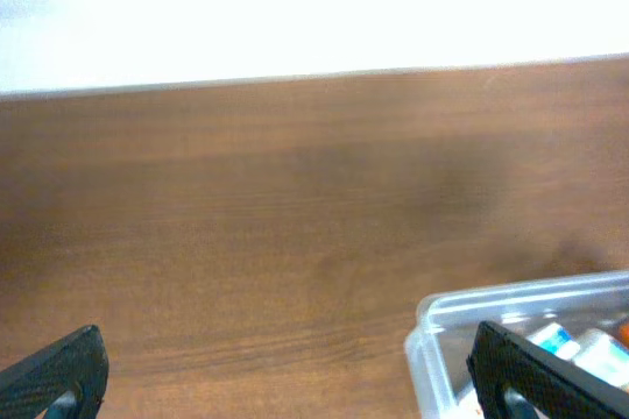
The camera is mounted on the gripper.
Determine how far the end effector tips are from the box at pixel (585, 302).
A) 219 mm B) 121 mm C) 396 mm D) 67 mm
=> C
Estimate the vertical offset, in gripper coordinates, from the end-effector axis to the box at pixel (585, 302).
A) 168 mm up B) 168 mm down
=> B
